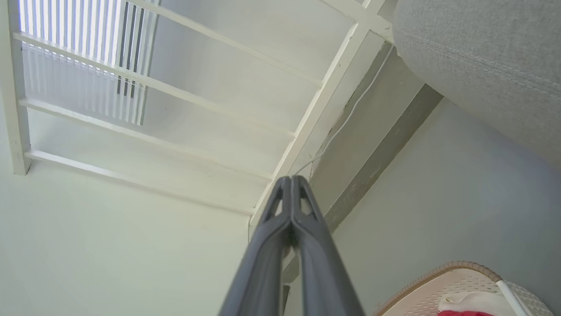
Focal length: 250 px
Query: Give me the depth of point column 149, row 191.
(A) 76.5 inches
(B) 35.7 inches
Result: B
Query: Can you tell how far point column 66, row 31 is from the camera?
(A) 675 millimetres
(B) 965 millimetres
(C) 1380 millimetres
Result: A
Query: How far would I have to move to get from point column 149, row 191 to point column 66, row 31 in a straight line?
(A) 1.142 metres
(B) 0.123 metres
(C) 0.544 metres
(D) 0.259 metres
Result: C
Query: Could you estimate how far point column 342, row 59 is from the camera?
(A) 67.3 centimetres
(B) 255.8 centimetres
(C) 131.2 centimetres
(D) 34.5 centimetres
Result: A
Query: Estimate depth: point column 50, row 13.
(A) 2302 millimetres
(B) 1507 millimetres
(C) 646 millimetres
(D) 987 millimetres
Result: C
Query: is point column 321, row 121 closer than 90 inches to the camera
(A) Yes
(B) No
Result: A
